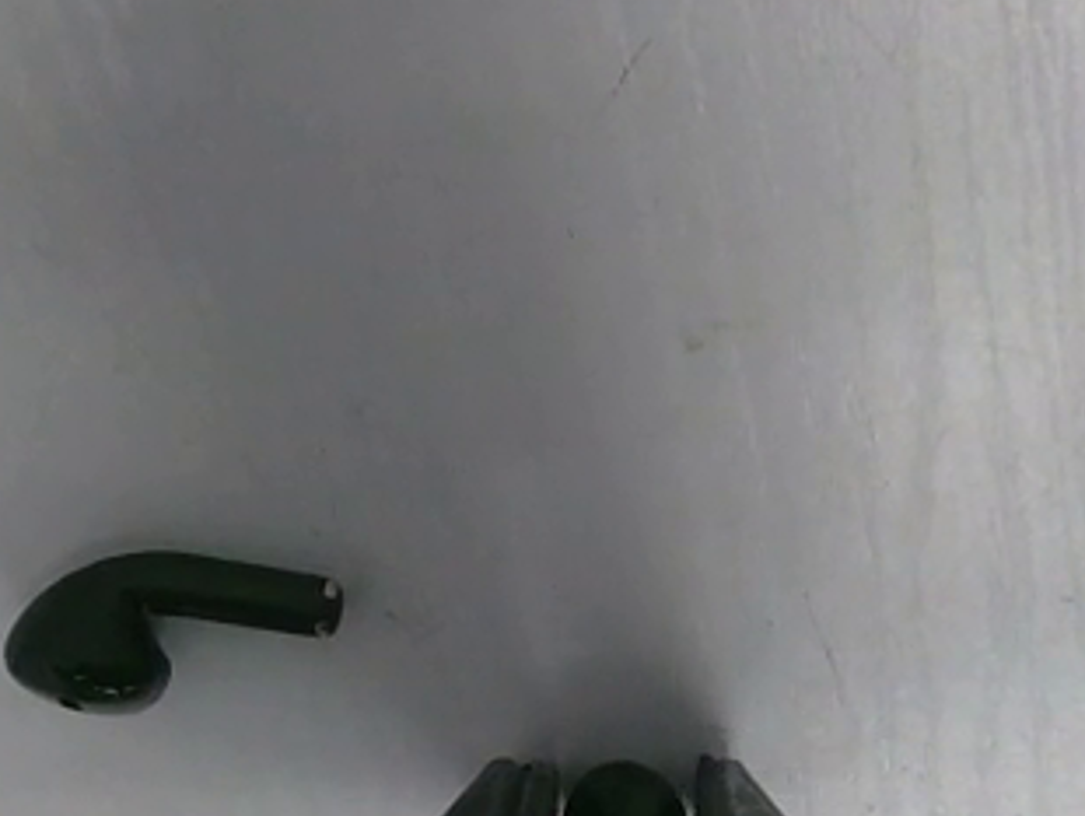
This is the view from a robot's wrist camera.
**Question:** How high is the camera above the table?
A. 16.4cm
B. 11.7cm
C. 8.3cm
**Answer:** B.

